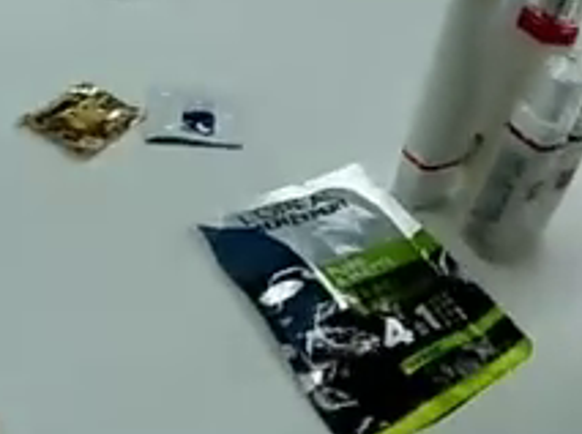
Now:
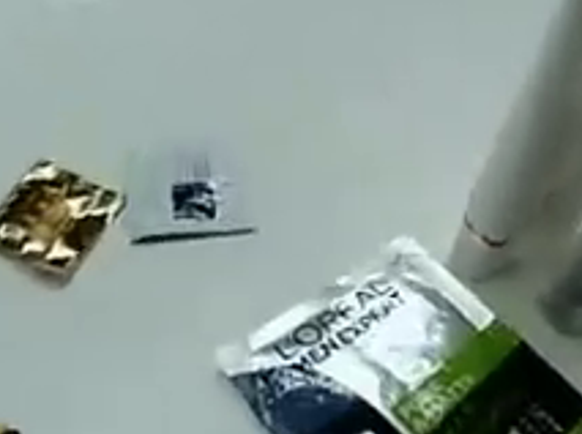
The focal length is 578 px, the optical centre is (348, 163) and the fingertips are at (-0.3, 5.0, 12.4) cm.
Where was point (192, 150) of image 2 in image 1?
[204, 93]
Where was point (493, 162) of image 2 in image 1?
[423, 98]
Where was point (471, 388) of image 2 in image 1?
[390, 268]
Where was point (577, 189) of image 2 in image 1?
[494, 129]
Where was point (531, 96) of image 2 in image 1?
[445, 36]
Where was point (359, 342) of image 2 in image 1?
[306, 224]
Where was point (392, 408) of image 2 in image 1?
[322, 268]
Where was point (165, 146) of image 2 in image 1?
[183, 87]
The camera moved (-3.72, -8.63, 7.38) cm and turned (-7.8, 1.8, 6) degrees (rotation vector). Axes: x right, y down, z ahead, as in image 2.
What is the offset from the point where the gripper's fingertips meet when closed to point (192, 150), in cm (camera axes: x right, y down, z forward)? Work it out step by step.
In image 1: (204, 93)
Lens distortion: small
With the camera's turn undone = (204, 93) rotated by (7.8, -1.8, -6) degrees = (170, 28)
Parallax in y = 28 - 150 = -122 px
Pixels from centre = 28 - 163 = -135 px
Depth = (focal length × move down - pixels from centre × move ahead) / parallax = (578 × (-8.63) - (-135) × 7.38) / (-122) = (-4988.14 - (-996.3)) / (-122) = -3991.84 / (-122) = 32.7 cm
Right of the camera ≈ -9.1 cm
Down from the camera ≈ -0.8 cm
Offset = (right, down, depth) - fingertips = (-9.1, -0.8, 32.7) - (-0.3, 5.0, 12.4) = (-8.8, -5.8, 20.3) cm
Between the fingers? no
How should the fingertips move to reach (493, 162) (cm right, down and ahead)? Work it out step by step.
In image 1: (423, 98)
Lens distortion: small
With the camera's turn undone = (423, 98) rotated by (7.8, -1.8, -6) degrees = (395, 10)
Parallax in y = 10 - 162 = -152 px
Pixels from centre = 10 - 163 = -153 px
Depth = (focal length × move down - pixels from centre × move ahead) / parallax = (578 × (-8.63) - (-153) × 7.38) / (-152) = (-4988.14 - (-1129.14)) / (-152) = -3859 / (-152) = 25.4 cm
Right of the camera = (x - centre x) × depth / focal length = (493 - 348) × 25.4 / 578 = 6.4 cm
Down from the camera = (y - centre y) × depth / focal length = (162 - 163) × 25.4 / 578 = 0.0 cm
Offset = (right, down, depth) - fingertips = (6.4, 0.0, 25.4) - (-0.3, 5.0, 12.4) = (6.7, -5.0, 13.0) cm
Between the fingers? no
